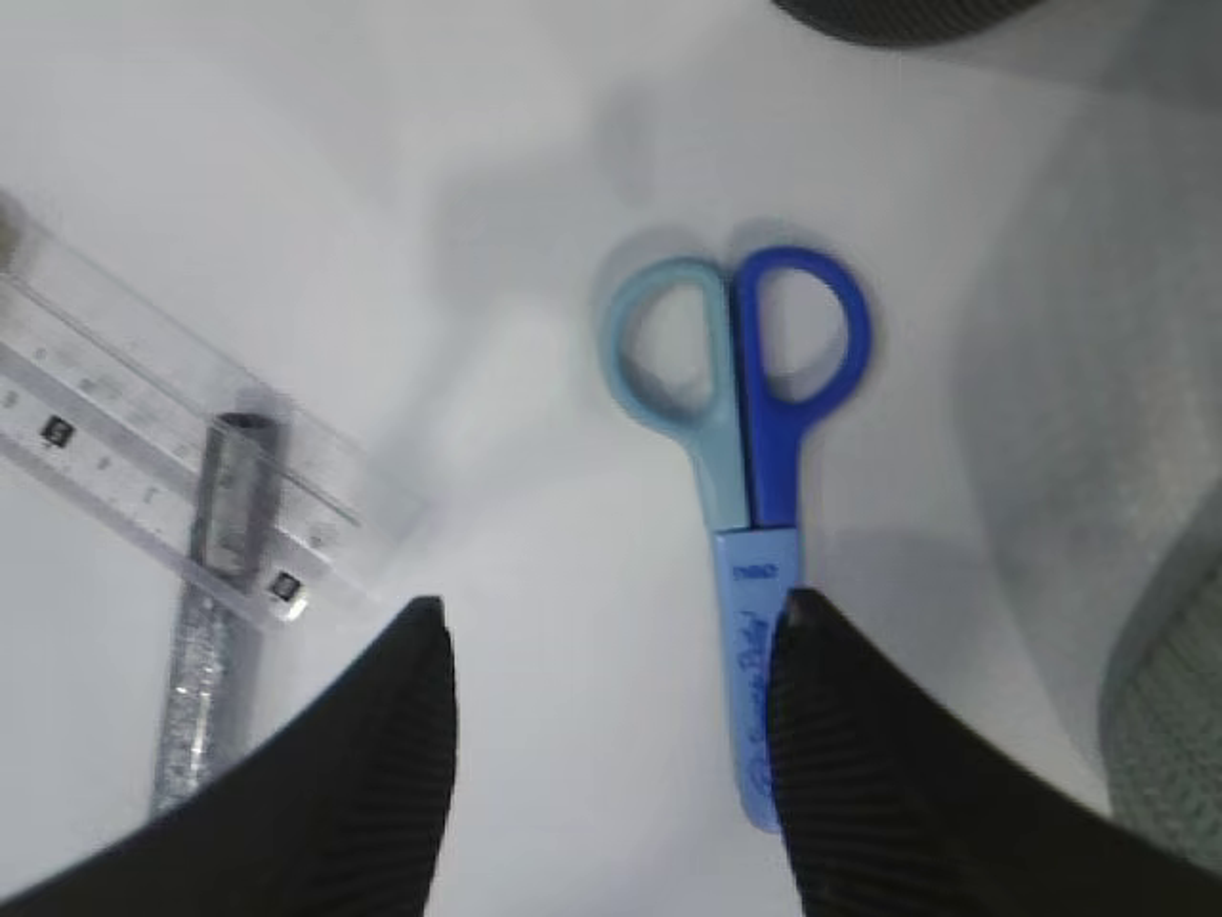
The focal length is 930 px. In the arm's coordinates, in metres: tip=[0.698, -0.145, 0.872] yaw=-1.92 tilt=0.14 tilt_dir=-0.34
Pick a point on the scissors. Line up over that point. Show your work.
Scissors: pixel (745, 438)
Where the gripper would land: (599, 448)
Error right in the image ≈ 0.029 m
Error up in the image ≈ 0.003 m
Image right, in the arm's axes = (cos(yaw), sin(yaw)) = (cos(-1.92), sin(-1.92)) = (-0.342, -0.940)
Image up, in the arm's axes = (-sin(yaw), cos(yaw)) = (0.940, -0.342)
Move = error right × image right + error up × image up = 0.029 × (-0.342, -0.940) + 0.003 × (0.940, -0.342) = (-0.007, -0.028) m
New position = tip + move = (0.698, -0.145) + (-0.007, -0.028) = (0.691, -0.173) m
Distance to move = √((-0.007)² + (-0.028)²) = 0.029 m
Lined up before the move (within 0.02 m)? 0.029 ≥ 0.02, so no
